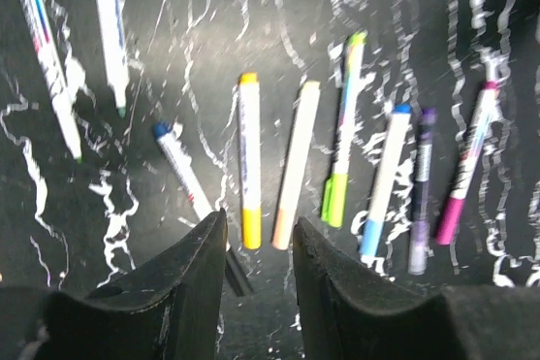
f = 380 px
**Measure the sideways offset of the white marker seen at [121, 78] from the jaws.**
8.4 centimetres to the left

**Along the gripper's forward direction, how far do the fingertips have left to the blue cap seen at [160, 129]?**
Approximately 9.5 centimetres

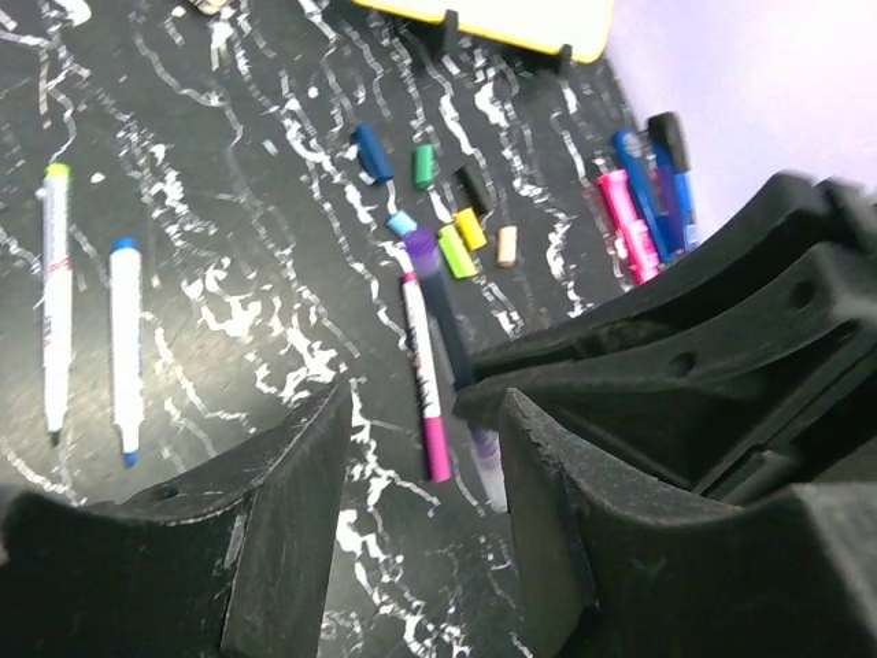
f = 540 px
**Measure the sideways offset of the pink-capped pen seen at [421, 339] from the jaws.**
0.4 centimetres to the left

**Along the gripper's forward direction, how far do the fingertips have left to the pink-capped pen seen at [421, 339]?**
Approximately 14.8 centimetres

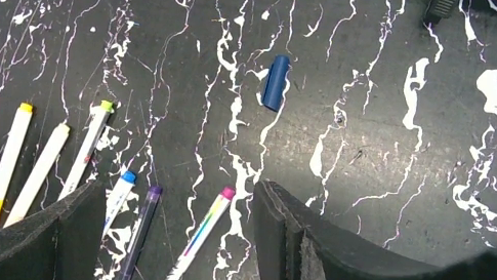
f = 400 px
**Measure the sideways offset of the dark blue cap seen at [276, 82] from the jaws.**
6.8 centimetres to the right

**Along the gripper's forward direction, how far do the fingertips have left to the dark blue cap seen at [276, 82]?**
Approximately 14.6 centimetres

